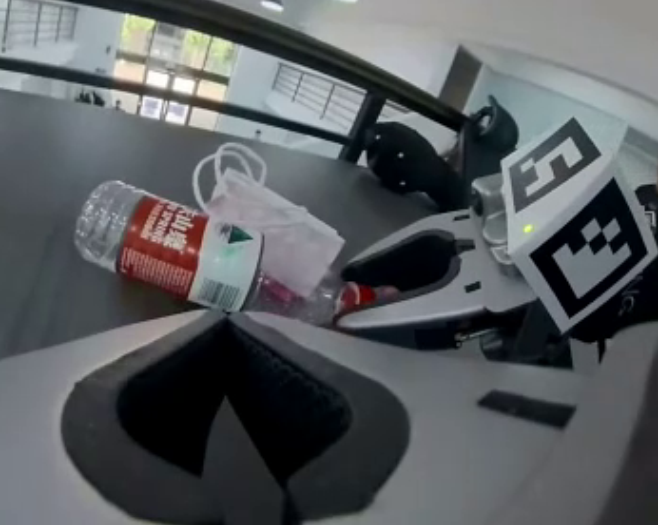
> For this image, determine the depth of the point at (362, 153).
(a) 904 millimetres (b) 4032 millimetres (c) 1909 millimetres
a
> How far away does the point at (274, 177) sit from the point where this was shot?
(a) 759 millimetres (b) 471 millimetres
b
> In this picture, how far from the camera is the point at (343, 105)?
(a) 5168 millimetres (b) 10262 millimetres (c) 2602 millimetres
a
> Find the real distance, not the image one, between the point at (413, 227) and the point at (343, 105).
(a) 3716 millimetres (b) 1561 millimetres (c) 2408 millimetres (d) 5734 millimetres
d
